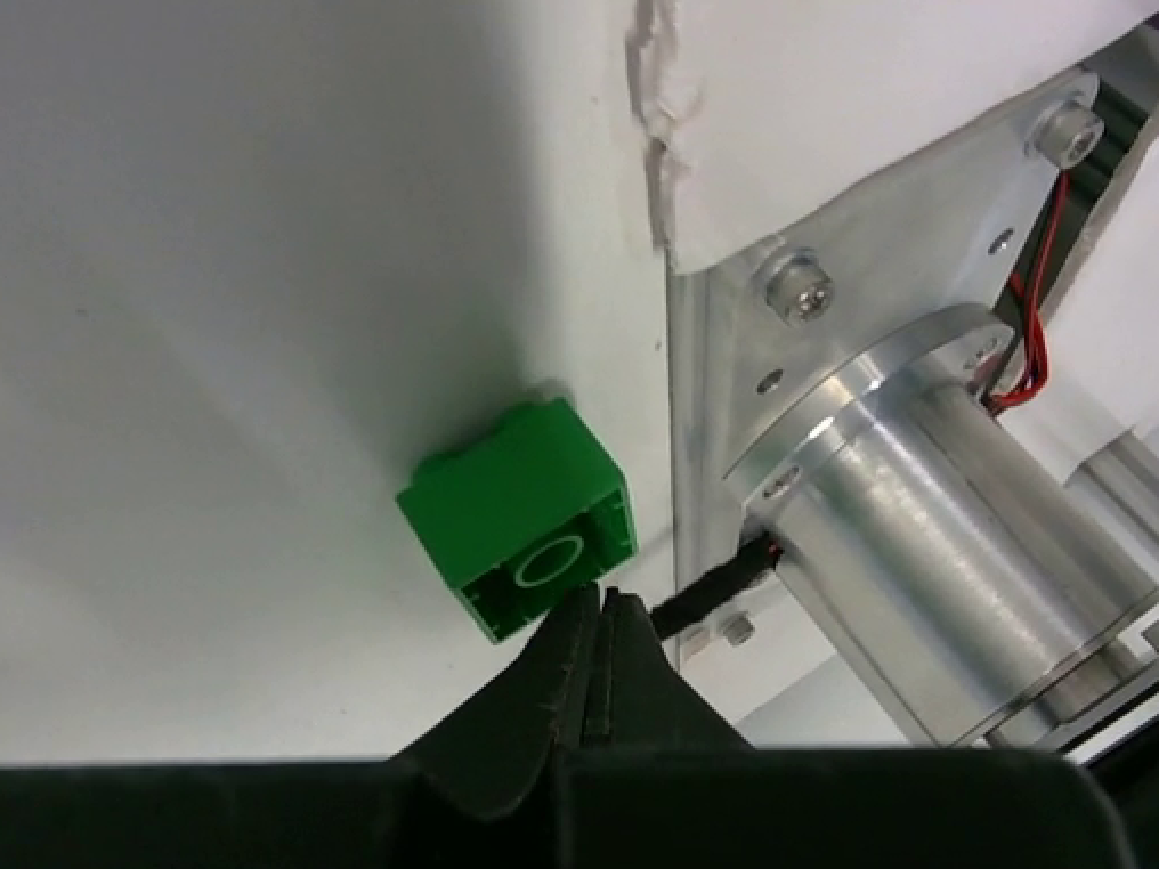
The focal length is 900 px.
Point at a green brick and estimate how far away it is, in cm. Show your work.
Pixel: (523, 514)
Endpoints: (436, 568), (610, 459)
Size in the image = sqrt((610 - 436)^2 + (568 - 459)^2) = 205 px
Physical size: about 3.1 cm
Depth = focal length * physical size / size in the image = 900 * 3.1 / 205 = 13.6 cm
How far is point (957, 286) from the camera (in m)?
0.16
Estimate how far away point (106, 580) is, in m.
0.12
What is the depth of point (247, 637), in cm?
15.2
